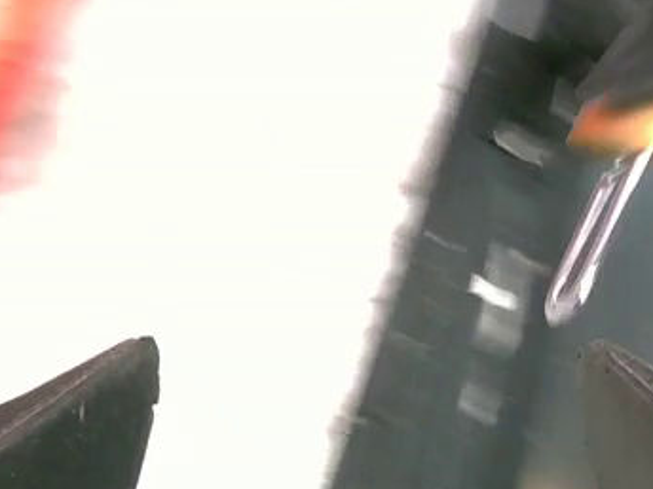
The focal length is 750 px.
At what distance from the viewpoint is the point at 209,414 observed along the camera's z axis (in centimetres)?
47.6

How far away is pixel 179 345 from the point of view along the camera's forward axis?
481 mm

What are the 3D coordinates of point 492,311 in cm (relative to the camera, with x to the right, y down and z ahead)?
(12.7, 5.1, 55.7)

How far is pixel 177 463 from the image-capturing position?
463mm

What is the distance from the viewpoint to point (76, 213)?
0.483 m

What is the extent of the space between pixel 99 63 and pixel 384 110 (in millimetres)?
204

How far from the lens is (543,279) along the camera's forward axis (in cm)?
57.8

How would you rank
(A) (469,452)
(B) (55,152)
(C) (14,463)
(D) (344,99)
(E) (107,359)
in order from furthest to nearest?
(D) (344,99) > (A) (469,452) > (B) (55,152) > (E) (107,359) > (C) (14,463)

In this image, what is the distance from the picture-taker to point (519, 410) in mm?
542

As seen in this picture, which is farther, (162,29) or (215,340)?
(162,29)

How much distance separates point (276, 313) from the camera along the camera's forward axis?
50.6 centimetres

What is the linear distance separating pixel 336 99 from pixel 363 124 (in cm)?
2.7

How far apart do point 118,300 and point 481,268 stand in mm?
263

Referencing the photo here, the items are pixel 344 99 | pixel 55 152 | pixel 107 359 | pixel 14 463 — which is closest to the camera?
pixel 14 463

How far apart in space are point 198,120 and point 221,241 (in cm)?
8.7

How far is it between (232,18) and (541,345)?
0.338 meters

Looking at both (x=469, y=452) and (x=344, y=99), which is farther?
(x=344, y=99)

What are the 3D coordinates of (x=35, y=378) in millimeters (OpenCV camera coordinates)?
(-171, 79, 452)

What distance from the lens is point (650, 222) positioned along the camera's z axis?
0.626m

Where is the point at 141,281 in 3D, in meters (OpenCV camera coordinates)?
(-0.117, 0.024, 0.484)

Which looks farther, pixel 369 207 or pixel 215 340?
pixel 369 207

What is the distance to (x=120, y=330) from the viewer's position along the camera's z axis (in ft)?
1.552

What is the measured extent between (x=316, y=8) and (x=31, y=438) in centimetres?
51.7
